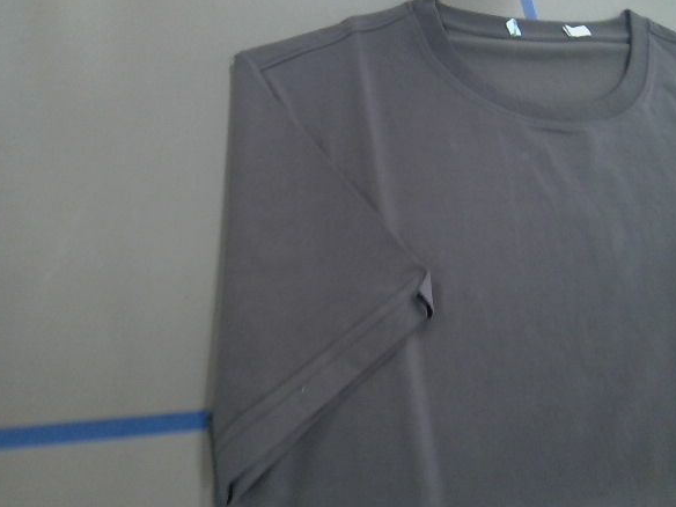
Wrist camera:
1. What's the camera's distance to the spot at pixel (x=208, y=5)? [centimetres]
37.1 centimetres
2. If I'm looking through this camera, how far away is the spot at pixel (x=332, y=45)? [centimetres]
37.6 centimetres
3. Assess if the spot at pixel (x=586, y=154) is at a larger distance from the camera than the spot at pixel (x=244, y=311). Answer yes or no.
Yes
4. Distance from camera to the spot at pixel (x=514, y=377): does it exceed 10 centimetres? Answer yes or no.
Yes
